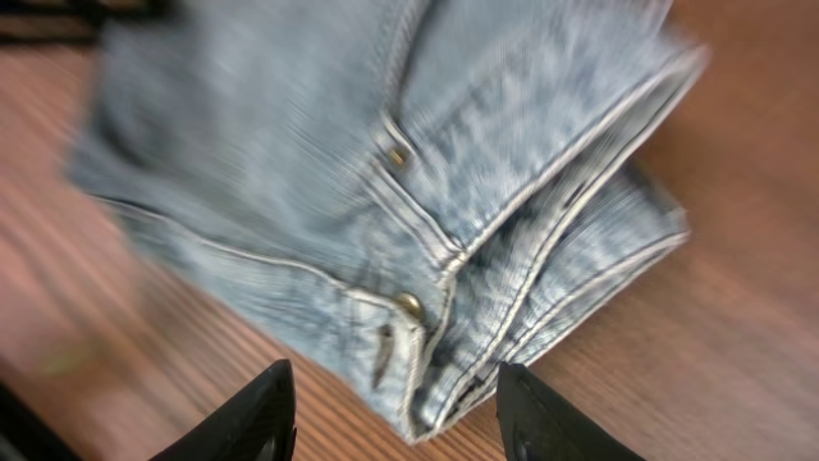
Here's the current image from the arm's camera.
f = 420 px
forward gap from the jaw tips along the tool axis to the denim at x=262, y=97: 0.173 meters.
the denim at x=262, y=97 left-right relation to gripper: Left.
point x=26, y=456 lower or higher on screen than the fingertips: Lower.
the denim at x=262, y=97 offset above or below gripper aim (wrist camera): 0.041 meters up.
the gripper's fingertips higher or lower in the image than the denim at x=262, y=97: Lower.
